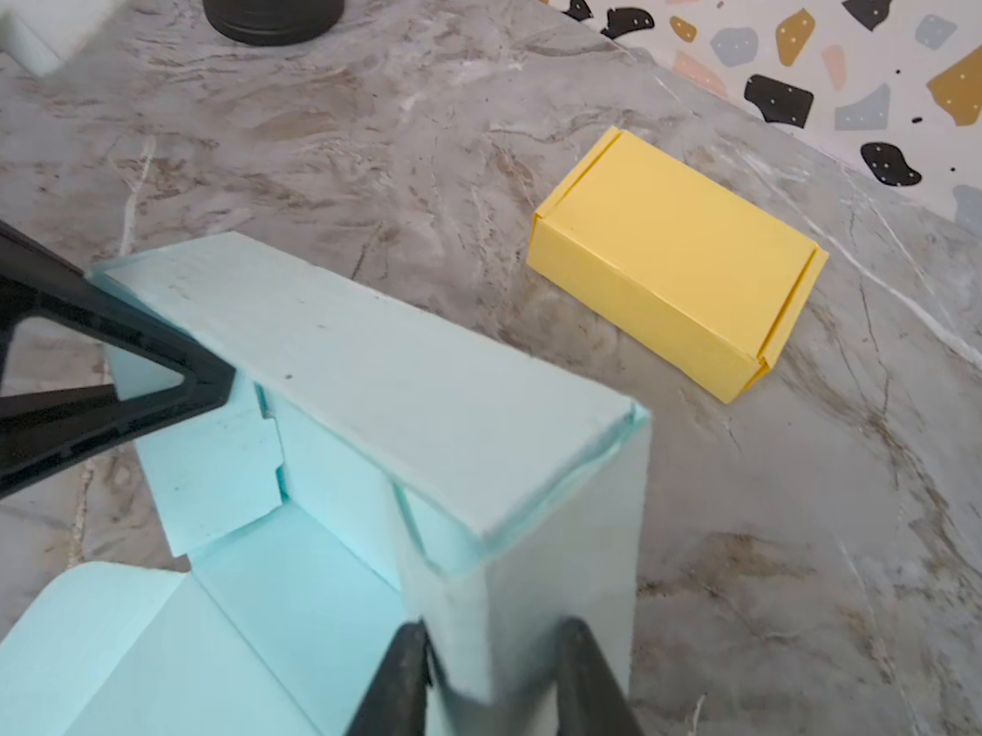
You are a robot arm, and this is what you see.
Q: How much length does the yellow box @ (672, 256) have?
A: 15.5 centimetres
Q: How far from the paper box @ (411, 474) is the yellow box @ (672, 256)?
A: 29.0 centimetres
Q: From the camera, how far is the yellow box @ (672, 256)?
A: 34.4 centimetres
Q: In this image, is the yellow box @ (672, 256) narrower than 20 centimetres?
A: yes
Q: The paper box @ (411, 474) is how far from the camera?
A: 8.5 centimetres
